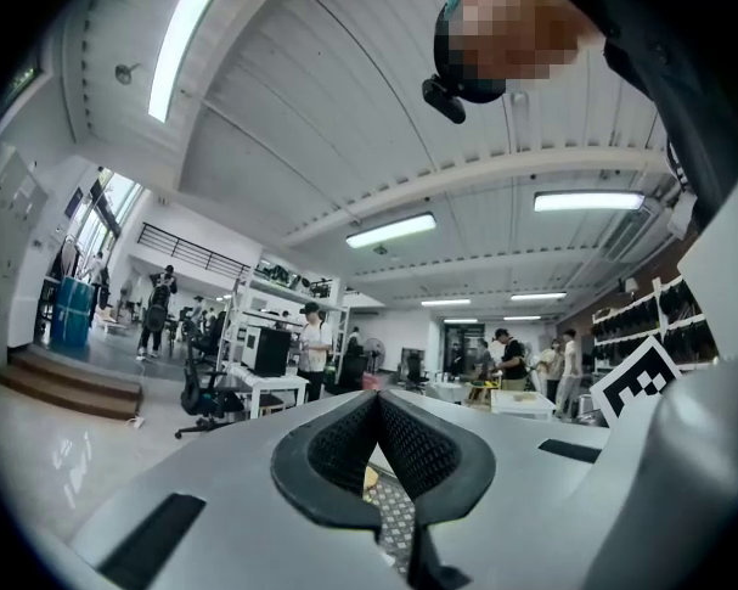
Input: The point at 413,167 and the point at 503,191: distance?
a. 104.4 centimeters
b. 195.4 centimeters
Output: a.
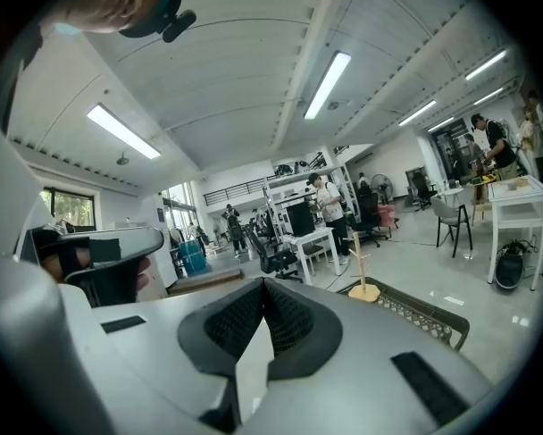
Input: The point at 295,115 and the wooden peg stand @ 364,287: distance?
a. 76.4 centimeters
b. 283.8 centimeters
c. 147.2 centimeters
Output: b.
